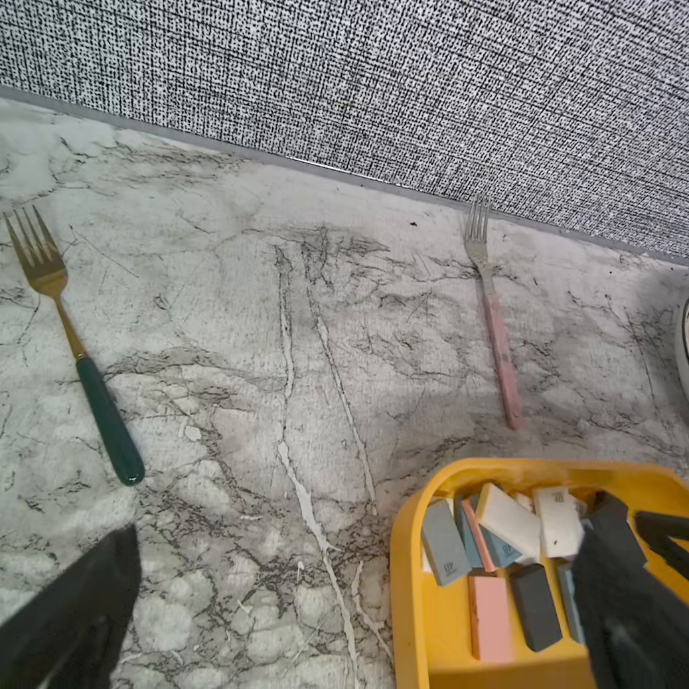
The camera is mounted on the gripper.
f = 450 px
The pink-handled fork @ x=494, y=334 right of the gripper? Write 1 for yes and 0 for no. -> 1
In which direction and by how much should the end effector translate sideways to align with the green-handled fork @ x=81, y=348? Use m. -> left by 0.173 metres
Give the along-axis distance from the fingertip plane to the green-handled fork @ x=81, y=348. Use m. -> around 0.182 metres
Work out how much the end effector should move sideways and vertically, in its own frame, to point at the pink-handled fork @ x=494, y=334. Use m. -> right by 0.131 metres and down by 0.118 metres
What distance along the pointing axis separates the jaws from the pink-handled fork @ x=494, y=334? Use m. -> around 0.275 metres
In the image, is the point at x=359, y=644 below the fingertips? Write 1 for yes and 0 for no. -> 1
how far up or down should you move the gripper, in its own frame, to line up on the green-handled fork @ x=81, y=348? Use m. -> down by 0.070 metres
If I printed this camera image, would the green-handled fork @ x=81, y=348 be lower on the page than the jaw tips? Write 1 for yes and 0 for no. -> 0
